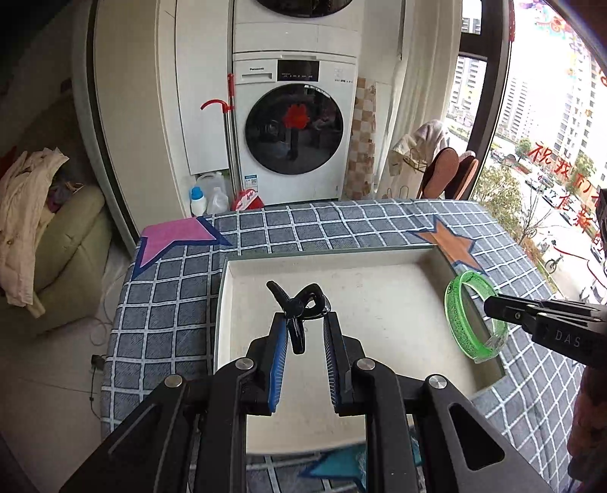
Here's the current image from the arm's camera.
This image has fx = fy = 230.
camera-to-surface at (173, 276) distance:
286 mm
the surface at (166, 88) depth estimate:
578 mm
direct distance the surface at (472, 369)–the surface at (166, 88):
1116 mm
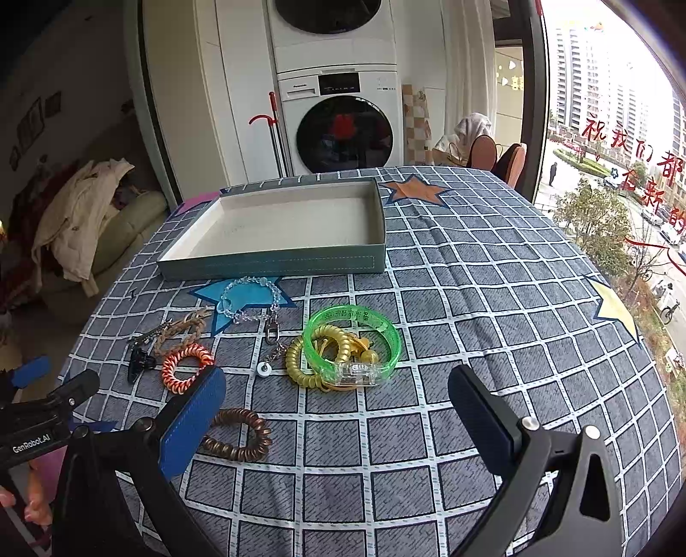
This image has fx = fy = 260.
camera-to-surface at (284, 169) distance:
1111 mm
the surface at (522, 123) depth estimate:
735 mm
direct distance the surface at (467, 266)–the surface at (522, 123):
1058 mm
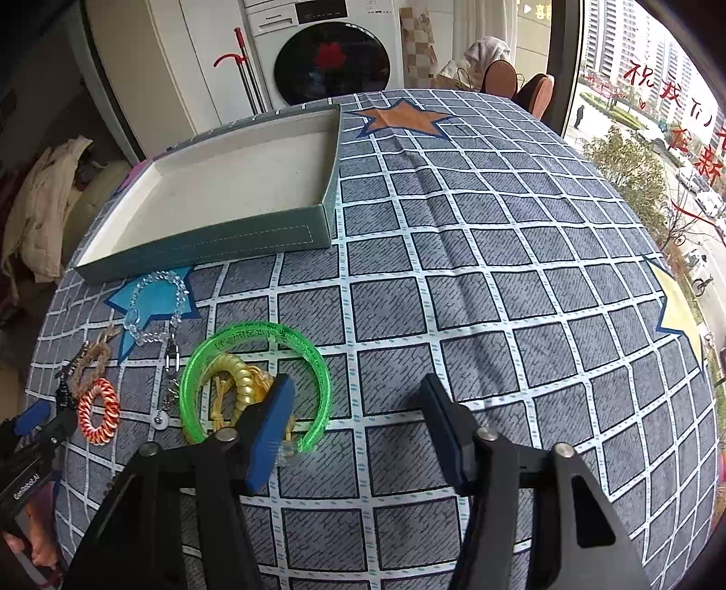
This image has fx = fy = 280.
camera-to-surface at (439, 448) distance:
84 mm
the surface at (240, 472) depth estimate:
62 mm
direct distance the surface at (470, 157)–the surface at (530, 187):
67 mm
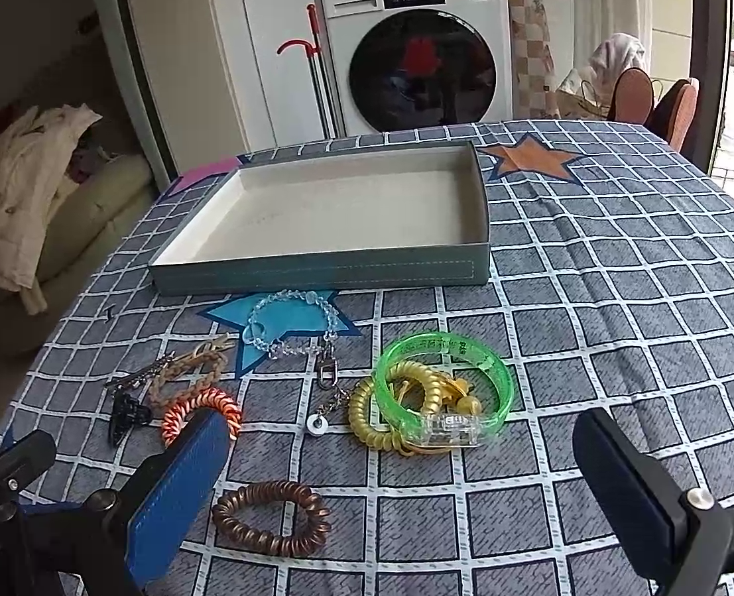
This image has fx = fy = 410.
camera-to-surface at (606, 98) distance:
830 mm
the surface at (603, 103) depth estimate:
843 mm
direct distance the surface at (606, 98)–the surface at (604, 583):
1086 mm
